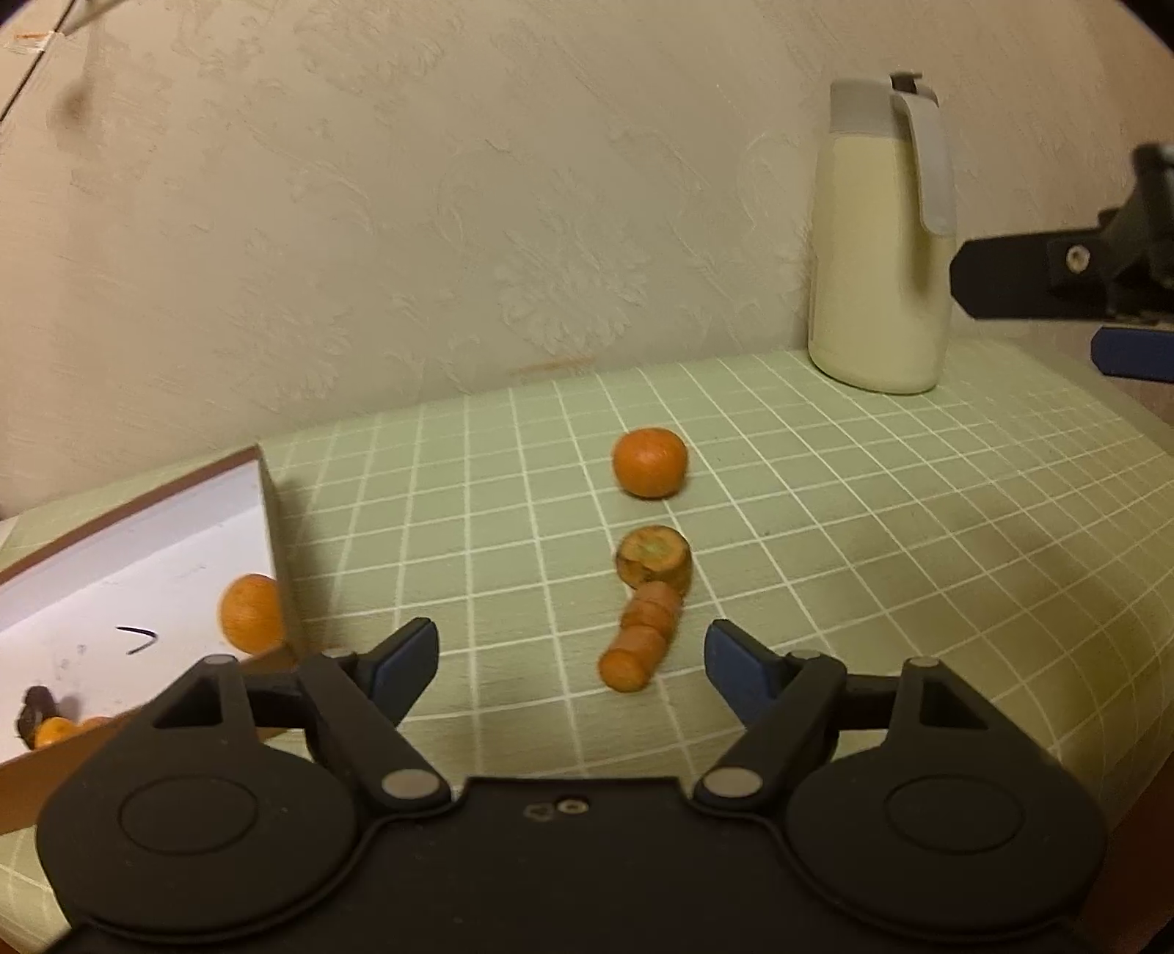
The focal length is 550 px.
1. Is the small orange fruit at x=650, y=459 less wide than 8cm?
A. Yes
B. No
A
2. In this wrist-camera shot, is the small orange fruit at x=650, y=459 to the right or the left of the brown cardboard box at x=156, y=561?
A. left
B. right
B
